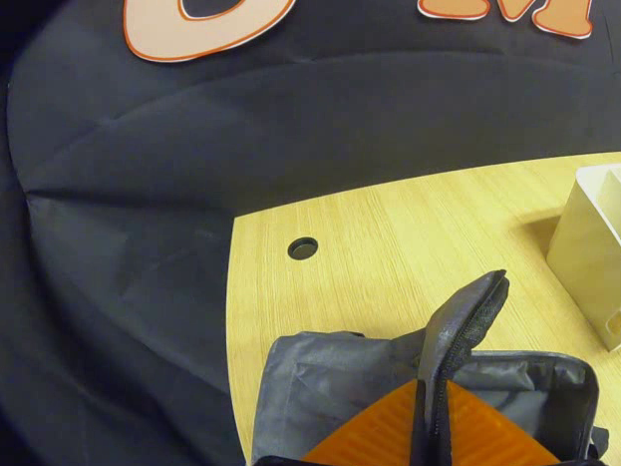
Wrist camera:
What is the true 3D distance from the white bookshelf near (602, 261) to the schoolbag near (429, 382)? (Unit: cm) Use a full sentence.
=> The actual distance between the white bookshelf near (602, 261) and the schoolbag near (429, 382) is close to 37.6 cm.
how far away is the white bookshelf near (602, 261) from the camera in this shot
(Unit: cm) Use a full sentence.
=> Seen from the camera, the white bookshelf near (602, 261) lies at a depth of 29.1 cm.
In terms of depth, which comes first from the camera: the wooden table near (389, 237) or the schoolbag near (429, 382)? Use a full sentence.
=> Weighing the wooden table near (389, 237) against the schoolbag near (429, 382) for camera distance, the nearer is the schoolbag.
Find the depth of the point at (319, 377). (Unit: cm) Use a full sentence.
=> The estimated depth of the point at (319, 377) from the camera is 35.0 cm.
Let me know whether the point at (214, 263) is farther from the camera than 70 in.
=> no
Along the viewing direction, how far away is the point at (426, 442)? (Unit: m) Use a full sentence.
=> The point at (426, 442) lies at roughly 0.080 m from the camera.
